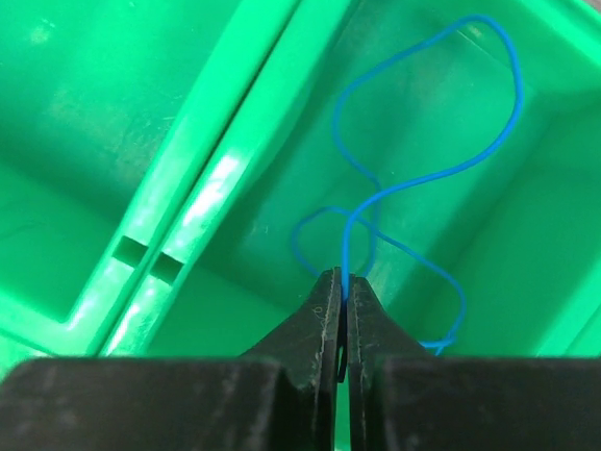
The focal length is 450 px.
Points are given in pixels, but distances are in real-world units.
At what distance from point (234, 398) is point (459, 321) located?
15.9 cm

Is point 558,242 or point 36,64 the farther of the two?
point 36,64

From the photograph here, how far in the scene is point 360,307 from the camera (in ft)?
0.350

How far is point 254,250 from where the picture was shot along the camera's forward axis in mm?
201

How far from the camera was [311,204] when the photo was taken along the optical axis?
198 millimetres

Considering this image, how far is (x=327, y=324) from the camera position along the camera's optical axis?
0.097m

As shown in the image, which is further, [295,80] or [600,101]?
[600,101]

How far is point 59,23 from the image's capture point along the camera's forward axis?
0.180 meters

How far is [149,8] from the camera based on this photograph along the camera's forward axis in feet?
0.587

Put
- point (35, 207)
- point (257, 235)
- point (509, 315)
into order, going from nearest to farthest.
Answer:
1. point (509, 315)
2. point (35, 207)
3. point (257, 235)

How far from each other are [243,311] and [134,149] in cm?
7.9

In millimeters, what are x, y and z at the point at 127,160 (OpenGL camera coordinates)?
(-69, 26, -191)

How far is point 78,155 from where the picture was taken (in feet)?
0.624

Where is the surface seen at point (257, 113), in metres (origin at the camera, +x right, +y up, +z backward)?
(-0.010, 0.028, -0.114)

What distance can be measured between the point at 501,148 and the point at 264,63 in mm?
127

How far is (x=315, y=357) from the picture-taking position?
0.259 ft

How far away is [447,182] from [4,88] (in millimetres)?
181
